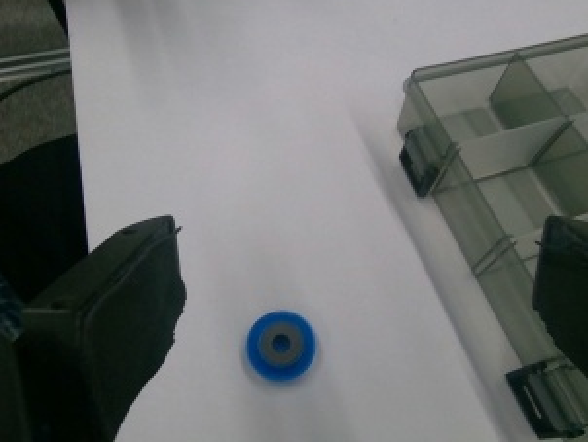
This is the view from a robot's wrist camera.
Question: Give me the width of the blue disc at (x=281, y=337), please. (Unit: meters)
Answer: The blue disc at (x=281, y=337) has a width of 0.028 meters.

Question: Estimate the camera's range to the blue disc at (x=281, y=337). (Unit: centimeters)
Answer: Along the camera's viewing axis, the blue disc at (x=281, y=337) is 18.2 centimeters out.

